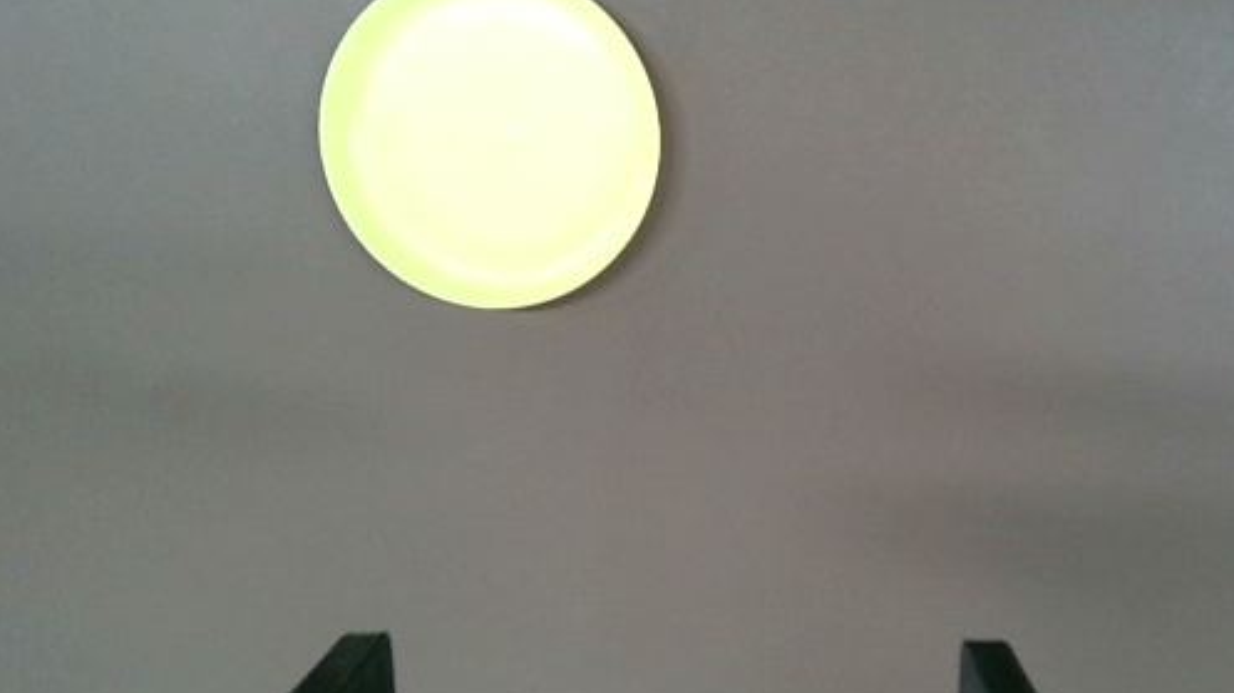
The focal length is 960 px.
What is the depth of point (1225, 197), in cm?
53.4
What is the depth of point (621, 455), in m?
0.567
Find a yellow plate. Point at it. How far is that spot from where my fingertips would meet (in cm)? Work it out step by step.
Where the fingertips would meet: pixel (687, 664), depth ≈ 16.4 cm
Yellow plate: pixel (487, 105), depth ≈ 52.8 cm
Forward = object depth - fingertip depth = 52.8 - 16.4 = 36.4 cm
Right of the fingertips ≈ -13.4 cm
Down from the fingertips ≈ -17.5 cm
Total distance = √(forward² + right² + down²) = √(36.4² + (-13.4)² + (-17.5)²) = 42.6 cm
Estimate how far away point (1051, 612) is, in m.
0.581
